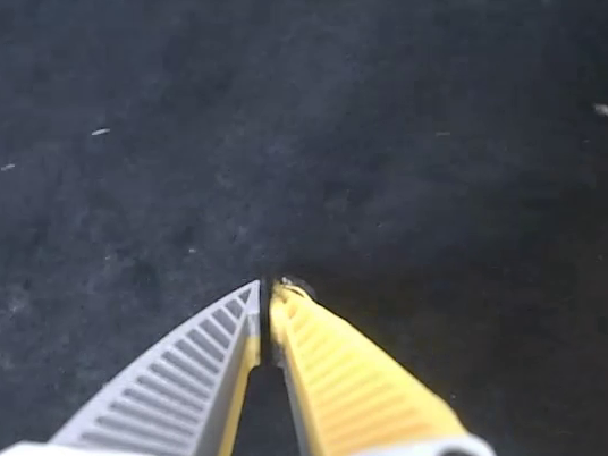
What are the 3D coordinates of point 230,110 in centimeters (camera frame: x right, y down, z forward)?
(-1.8, -2.8, 12.3)

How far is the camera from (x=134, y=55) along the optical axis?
0.120 metres

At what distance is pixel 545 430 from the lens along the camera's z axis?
0.459 ft

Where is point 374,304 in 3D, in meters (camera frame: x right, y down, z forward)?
(0.018, 0.020, 0.132)

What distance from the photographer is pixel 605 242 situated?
131mm

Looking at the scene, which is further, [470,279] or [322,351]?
[470,279]

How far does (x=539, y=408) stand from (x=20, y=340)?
0.136m

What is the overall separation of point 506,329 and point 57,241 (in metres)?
0.116

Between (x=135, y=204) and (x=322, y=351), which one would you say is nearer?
(x=322, y=351)

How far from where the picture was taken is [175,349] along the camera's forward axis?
0.101 metres

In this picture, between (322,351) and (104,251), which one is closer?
(322,351)

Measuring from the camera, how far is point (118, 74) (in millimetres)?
121

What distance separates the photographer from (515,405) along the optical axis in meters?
0.138

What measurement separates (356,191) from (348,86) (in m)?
0.025

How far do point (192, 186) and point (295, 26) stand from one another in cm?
4.5

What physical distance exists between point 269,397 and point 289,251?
4.0cm

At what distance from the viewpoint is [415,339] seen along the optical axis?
0.135 m

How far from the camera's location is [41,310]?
5.17 inches

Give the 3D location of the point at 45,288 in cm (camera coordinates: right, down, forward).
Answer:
(-6.5, 1.5, 13.0)

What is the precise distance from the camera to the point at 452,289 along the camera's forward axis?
132 millimetres

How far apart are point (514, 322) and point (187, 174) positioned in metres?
0.091
